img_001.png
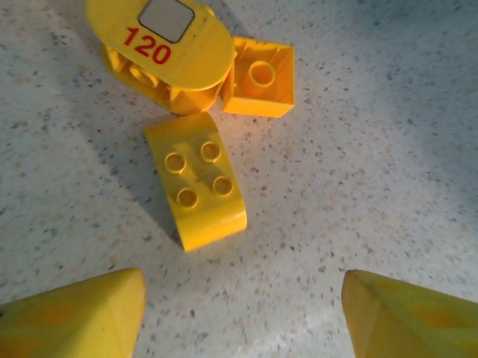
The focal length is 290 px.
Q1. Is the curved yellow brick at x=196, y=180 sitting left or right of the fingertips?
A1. Left

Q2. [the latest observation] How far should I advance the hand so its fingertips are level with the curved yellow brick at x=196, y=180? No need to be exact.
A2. ~45 millimeters

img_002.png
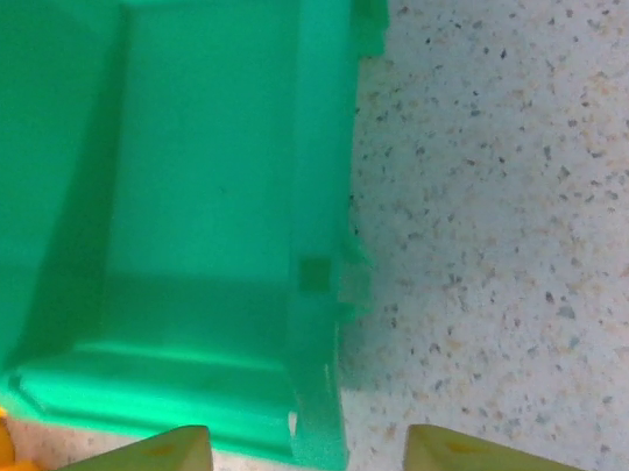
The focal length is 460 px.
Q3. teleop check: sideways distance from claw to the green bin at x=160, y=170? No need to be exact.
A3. 59 millimeters to the left

